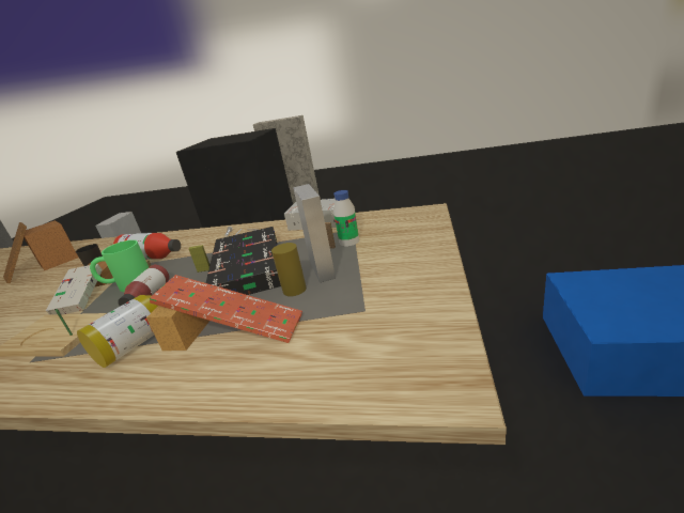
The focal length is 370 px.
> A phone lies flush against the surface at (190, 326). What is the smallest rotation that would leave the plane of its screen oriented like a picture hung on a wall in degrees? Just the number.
0
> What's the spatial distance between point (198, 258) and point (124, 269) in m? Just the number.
0.146
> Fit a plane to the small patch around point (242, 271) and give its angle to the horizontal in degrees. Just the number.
1
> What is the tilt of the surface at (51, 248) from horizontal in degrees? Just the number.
90
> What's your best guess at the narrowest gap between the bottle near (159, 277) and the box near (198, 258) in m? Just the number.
0.055
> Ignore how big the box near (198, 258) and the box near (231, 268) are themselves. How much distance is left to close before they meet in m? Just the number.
0.014
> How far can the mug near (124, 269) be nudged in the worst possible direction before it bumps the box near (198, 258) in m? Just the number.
0.102
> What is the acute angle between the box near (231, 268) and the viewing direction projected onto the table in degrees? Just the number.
8
